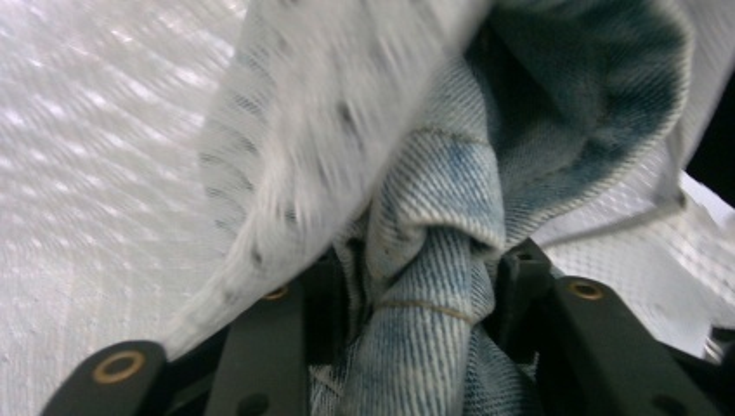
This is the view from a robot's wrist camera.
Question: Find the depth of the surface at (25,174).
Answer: 0.181 metres.

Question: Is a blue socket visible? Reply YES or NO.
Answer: NO.

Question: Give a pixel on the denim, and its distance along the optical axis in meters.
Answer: (437,252), 0.064 metres

